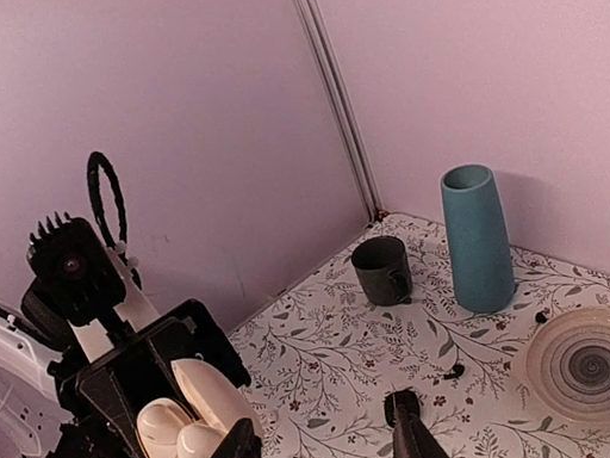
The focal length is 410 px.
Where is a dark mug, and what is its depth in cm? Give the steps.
Pixel: (381, 286)
Opposite edges: (375, 237), (388, 306)
Size in pixels = √((388 − 375)² + (306 − 237)²) = 70 px
Real size ≈ 11.8 cm
Distance from the camera = focal length × real size / size in pixels = 410 × 11.8 / 70 = 69.1 cm
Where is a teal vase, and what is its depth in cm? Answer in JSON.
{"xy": [477, 233], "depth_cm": 50.6}
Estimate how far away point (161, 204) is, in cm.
67.2
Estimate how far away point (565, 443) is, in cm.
36.2
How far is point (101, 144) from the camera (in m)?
0.587
